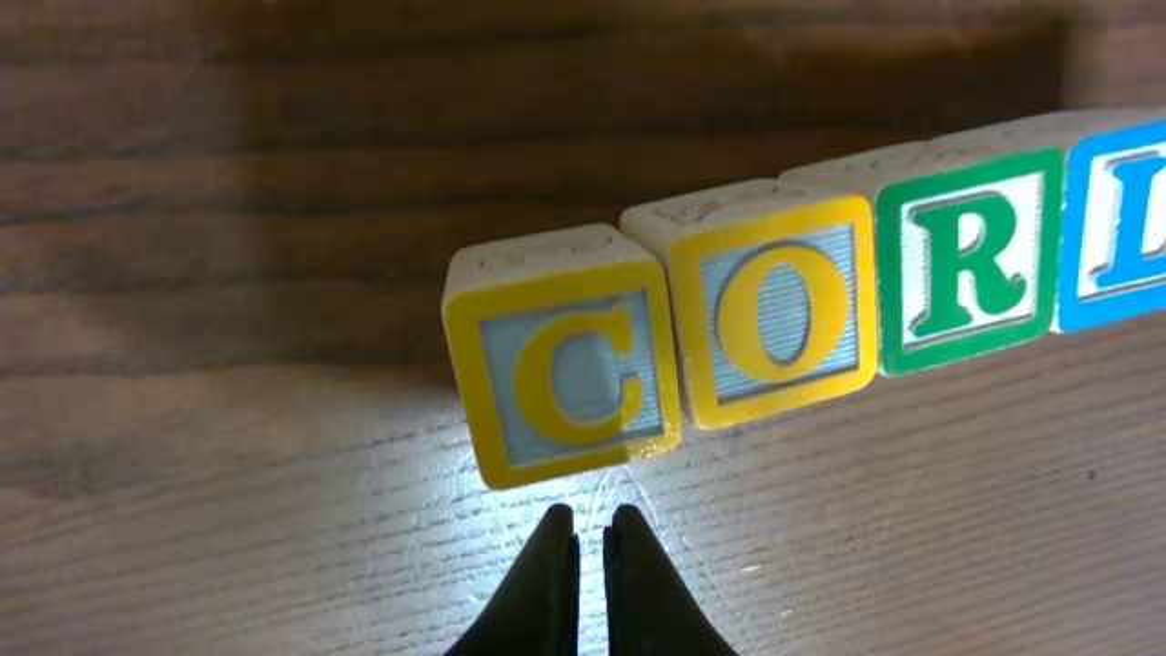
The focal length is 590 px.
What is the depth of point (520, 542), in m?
0.123
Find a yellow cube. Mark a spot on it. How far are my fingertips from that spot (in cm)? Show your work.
Where the fingertips would meet: at (581, 538), depth ≈ 9.5 cm
Yellow cube: at (556, 317), depth ≈ 7.8 cm
Forward = object depth − fingertip depth = 7.8 − 9.5 = -1.7 cm
Right of the fingertips ≈ -0.3 cm
Down from the fingertips ≈ -3.5 cm
Total distance = √(forward² + right² + down²) = √((-1.7)² + (-0.3)² + (-3.5)²) = 3.9 cm
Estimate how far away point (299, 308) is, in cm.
10.1
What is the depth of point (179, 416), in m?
0.102
